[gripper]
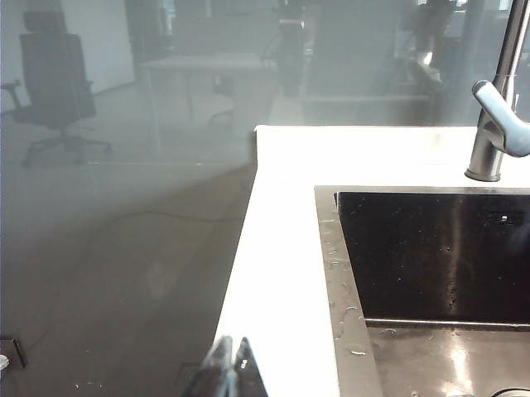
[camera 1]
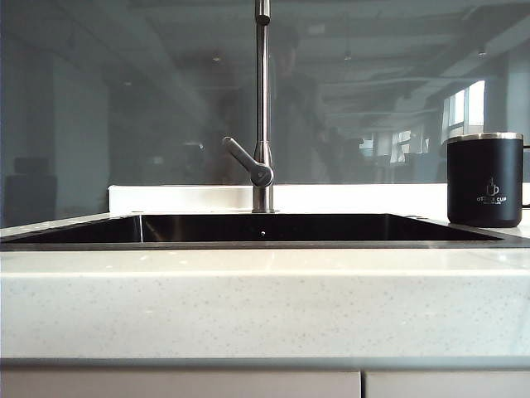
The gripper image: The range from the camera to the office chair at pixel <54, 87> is 0.602 meters.
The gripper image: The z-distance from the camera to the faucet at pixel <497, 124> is 0.466 meters.
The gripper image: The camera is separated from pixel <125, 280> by 0.752 meters.
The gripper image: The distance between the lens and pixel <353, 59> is 0.571 meters.
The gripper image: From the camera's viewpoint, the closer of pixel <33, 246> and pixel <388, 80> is pixel <388, 80>.
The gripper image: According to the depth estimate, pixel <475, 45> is 0.553 meters from the camera.
